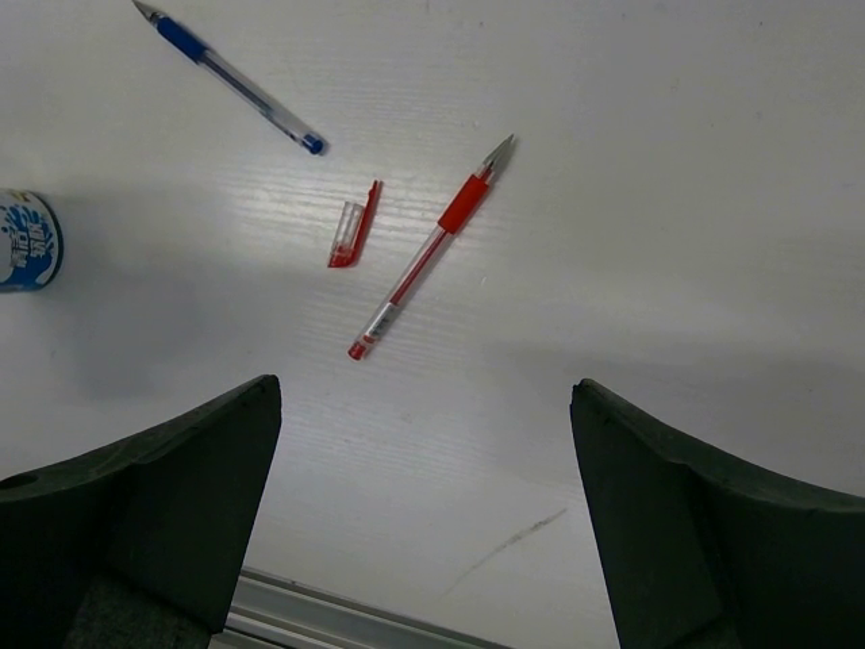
### How much does the wrist need to advance for the fingertips to be even with the red pen near x=479, y=183?
(1) 76 mm
(2) 130 mm
(2)

### Is the red pen near x=479, y=183 on the gripper's right or left side?
(1) right
(2) left
(1)

### Is 140 mm more than the distance from the fingertips to the bottle?
(1) No
(2) Yes
(1)

### The blue pen near x=172, y=30: left or right of the hand?
(1) left
(2) right
(1)

### Along the gripper's forward direction, how far do the fingertips have left to the blue pen near x=172, y=30?
(1) 108 mm
(2) 216 mm
(3) 429 mm
(4) 54 mm
(2)

